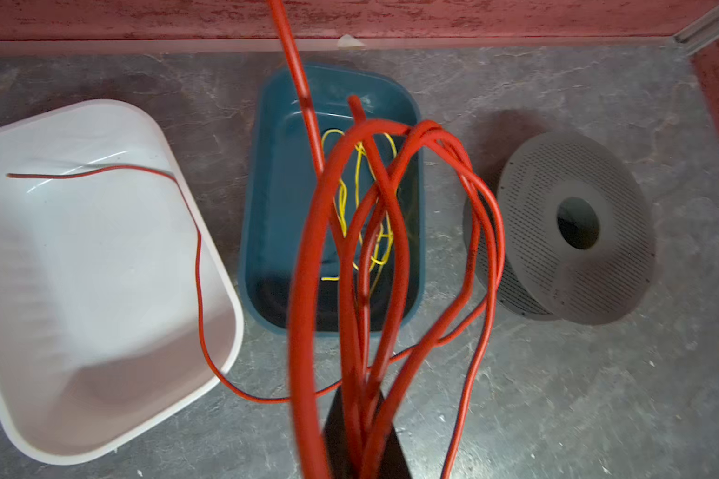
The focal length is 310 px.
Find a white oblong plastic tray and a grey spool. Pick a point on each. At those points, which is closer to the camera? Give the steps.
White oblong plastic tray: at (69, 258), depth ≈ 29.1 cm
Grey spool: at (569, 194), depth ≈ 34.5 cm
Depths: 29.1 < 34.5
Closer to the camera: white oblong plastic tray
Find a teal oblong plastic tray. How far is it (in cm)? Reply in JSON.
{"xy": [281, 175], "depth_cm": 34.4}
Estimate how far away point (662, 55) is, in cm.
52.0
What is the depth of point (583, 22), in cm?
48.2
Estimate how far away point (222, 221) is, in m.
0.326
